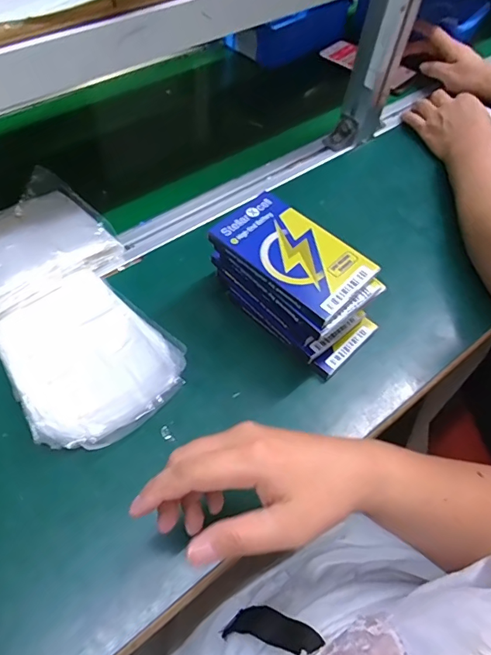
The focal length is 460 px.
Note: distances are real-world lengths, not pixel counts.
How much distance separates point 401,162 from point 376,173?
4.4 cm

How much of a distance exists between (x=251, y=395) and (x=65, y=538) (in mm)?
187

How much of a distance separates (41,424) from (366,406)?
0.28 meters

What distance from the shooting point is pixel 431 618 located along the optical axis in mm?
249

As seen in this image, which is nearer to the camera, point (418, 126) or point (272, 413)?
point (272, 413)

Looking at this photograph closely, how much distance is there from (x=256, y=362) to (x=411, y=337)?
0.16 m

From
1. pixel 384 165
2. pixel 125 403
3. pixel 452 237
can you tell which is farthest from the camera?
pixel 384 165

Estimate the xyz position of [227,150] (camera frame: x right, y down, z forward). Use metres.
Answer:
(-0.040, -0.370, 0.949)

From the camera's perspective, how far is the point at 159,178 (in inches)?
38.61

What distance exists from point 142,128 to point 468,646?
0.92 metres

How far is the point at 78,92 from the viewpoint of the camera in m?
0.72

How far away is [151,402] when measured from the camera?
393 millimetres

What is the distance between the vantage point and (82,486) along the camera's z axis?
1.176ft

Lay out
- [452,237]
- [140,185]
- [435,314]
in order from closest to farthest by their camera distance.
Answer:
[435,314] → [452,237] → [140,185]

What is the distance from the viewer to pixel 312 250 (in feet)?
1.31

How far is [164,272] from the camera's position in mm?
492

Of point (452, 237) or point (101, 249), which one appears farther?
point (452, 237)

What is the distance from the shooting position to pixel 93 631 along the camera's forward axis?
1.009 feet

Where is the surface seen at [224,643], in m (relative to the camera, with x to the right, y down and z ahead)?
(-0.018, 0.251, 0.362)

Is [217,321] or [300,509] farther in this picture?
[217,321]

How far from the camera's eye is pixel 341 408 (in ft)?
1.37

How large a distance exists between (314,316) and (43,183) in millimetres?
346

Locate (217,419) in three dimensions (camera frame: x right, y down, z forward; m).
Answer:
(-0.025, 0.080, 0.399)
